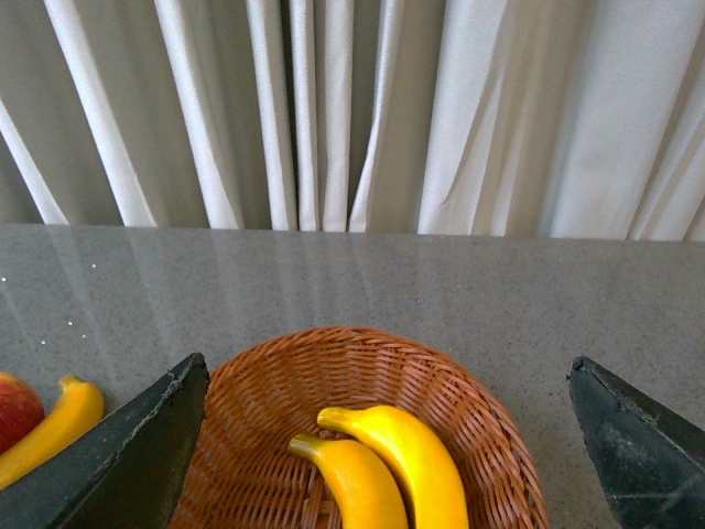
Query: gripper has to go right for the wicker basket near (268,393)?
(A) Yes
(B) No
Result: (B) No
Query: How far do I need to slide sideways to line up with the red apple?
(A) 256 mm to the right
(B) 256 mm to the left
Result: (B) 256 mm to the left
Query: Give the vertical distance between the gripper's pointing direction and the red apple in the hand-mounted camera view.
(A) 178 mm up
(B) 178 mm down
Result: (B) 178 mm down
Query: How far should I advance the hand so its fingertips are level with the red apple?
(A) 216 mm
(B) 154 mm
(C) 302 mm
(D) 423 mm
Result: (B) 154 mm
